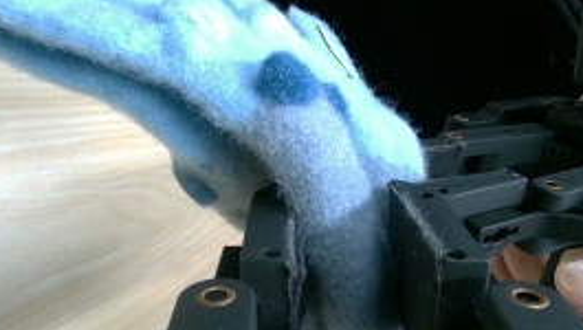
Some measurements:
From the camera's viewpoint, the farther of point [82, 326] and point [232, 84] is point [82, 326].
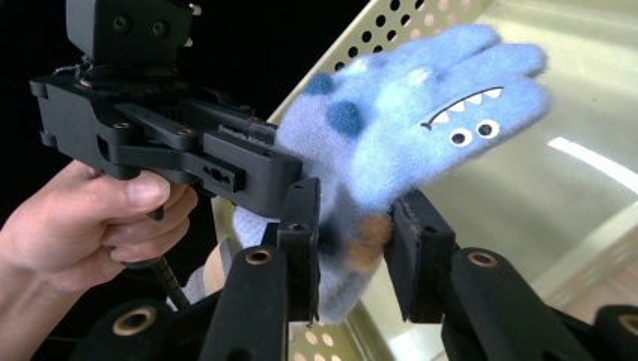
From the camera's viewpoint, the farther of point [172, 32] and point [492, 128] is point [172, 32].
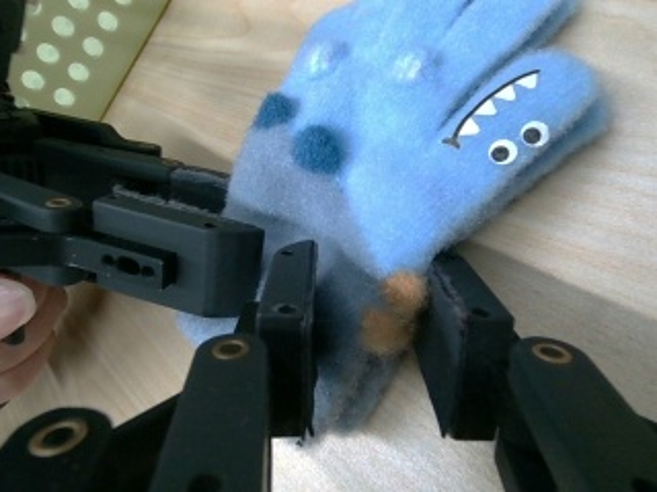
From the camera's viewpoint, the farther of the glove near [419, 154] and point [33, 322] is point [33, 322].
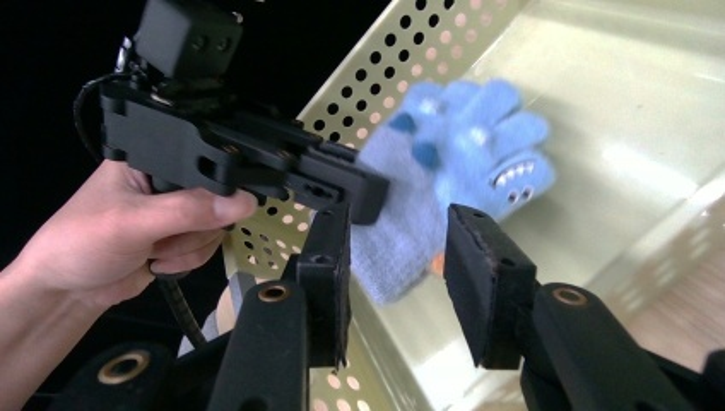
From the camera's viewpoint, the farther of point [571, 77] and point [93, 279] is point [571, 77].
